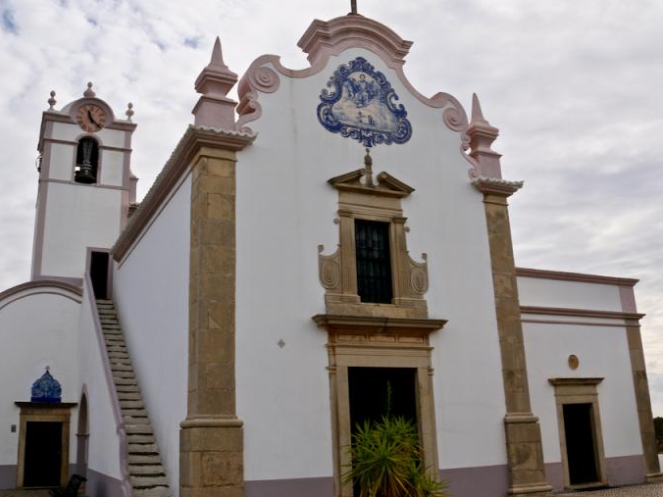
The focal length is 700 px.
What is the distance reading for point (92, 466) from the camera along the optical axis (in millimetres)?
13187

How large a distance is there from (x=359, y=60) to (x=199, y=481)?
286 inches

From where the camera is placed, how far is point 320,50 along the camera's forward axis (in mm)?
11797

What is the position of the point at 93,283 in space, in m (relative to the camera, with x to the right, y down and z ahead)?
(-6.40, 0.95, 18.75)

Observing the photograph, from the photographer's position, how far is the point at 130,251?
14.7 m

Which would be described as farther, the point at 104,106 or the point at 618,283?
the point at 104,106

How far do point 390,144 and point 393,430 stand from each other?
500cm

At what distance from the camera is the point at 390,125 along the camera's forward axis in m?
12.0

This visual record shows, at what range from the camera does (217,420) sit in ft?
30.2

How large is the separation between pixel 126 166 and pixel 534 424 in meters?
14.0

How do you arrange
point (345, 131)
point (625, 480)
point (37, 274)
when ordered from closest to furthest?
point (345, 131)
point (625, 480)
point (37, 274)

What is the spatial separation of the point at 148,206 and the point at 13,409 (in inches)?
268

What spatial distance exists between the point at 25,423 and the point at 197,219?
906 centimetres

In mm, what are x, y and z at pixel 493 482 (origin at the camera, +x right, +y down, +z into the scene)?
(2598, 3752, 11346)

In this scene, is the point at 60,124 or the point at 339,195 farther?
the point at 60,124

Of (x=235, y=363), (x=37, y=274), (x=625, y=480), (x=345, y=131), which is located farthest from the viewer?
(x=37, y=274)

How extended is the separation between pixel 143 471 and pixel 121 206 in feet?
37.8

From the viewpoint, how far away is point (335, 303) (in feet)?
34.6

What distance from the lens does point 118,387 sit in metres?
12.2

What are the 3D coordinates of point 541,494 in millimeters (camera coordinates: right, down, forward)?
(3461, 4050, 11682)

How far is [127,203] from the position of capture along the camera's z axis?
20.2 meters

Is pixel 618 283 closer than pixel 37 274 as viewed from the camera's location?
Yes

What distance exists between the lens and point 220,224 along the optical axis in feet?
32.5
